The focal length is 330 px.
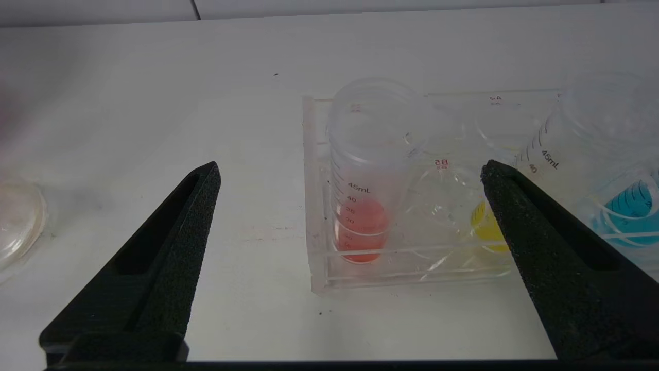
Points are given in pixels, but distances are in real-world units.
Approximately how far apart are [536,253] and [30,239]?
0.276m

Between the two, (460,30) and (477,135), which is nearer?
(477,135)

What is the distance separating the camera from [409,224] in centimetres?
21.4

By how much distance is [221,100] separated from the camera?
270 millimetres

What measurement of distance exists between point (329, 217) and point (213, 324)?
0.093 metres

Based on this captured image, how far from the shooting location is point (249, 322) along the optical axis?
188 millimetres

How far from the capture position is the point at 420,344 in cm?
18.3

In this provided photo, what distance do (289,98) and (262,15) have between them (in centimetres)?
11.3

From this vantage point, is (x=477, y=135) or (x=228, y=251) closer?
(x=228, y=251)

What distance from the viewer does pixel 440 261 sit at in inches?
8.02

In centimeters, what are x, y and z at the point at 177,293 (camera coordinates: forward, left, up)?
(8.4, 3.8, -2.8)

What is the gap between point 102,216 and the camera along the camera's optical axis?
0.220 metres

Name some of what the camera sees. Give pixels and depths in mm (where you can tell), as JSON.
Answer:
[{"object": "yellow-pigment tube", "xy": [486, 226], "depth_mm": 194}, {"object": "red-pigment tube", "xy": [363, 169]}, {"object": "clear rack", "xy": [316, 273]}, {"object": "blue tube", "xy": [625, 206]}]

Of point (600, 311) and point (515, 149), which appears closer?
point (600, 311)

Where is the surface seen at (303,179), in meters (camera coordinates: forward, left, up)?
(0.234, 0.016, 0.002)

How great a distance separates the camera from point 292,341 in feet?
0.602

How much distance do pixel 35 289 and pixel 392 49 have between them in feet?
1.036

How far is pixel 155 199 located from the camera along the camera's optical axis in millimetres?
227
